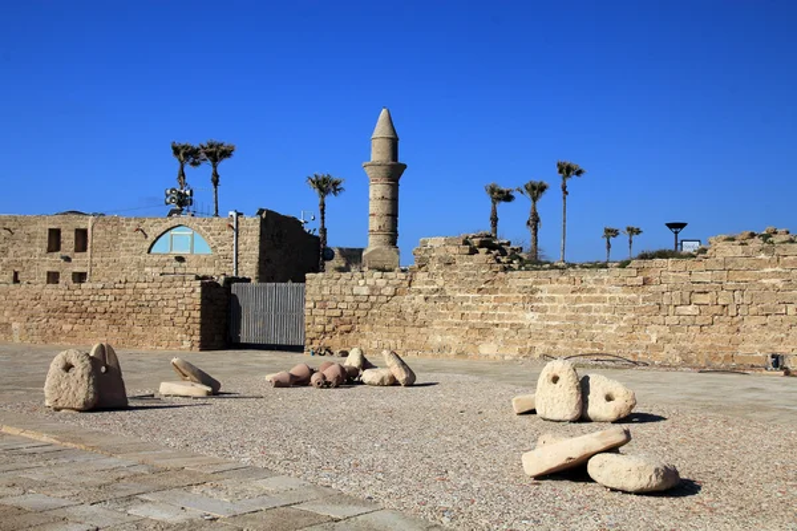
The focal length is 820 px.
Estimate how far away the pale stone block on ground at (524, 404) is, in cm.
850.0
